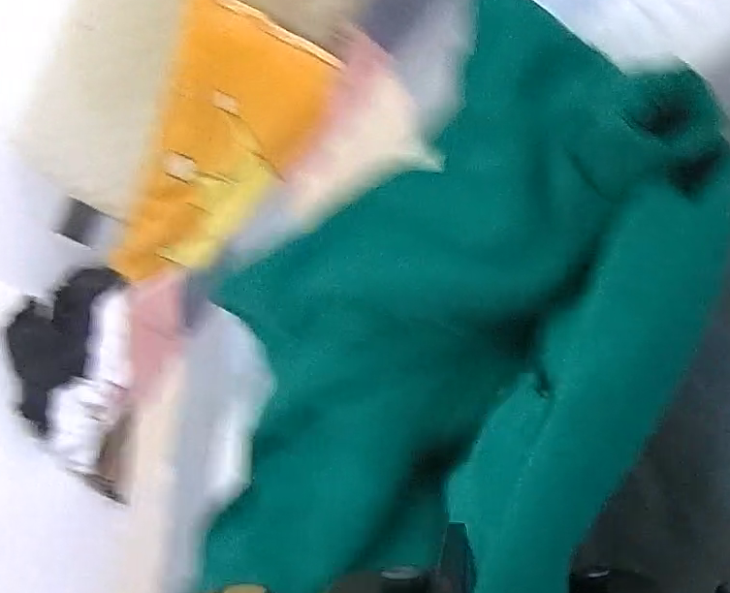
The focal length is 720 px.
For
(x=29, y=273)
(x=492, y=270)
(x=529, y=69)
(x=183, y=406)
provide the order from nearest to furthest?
(x=492, y=270) → (x=529, y=69) → (x=183, y=406) → (x=29, y=273)

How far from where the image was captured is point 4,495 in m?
1.48

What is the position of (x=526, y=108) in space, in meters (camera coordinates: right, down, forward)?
(0.096, -0.117, 0.423)

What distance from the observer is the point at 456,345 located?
1.305 feet

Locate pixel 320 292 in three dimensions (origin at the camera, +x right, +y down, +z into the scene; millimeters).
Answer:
(-30, -3, 490)

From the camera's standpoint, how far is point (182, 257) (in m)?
1.27

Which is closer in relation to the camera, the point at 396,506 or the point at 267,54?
the point at 396,506

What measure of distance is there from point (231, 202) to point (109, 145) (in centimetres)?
41.8

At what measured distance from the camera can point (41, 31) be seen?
51.77 inches

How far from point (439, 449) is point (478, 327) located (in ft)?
0.23

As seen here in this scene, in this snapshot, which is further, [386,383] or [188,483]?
[188,483]

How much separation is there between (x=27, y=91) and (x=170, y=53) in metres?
0.40

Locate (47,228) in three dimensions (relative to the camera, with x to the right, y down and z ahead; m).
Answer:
(-0.803, -0.183, 1.688)

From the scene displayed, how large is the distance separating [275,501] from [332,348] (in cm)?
11.5

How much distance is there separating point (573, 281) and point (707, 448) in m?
0.12

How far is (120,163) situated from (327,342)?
1.12 meters

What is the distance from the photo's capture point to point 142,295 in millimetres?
1254

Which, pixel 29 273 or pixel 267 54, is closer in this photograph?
pixel 267 54

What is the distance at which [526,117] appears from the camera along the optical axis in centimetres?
41.9

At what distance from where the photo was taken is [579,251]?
1.170 feet

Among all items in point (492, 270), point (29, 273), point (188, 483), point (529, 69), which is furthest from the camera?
point (29, 273)

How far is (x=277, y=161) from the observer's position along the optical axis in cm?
111.3

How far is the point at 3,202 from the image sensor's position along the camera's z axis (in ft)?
5.36
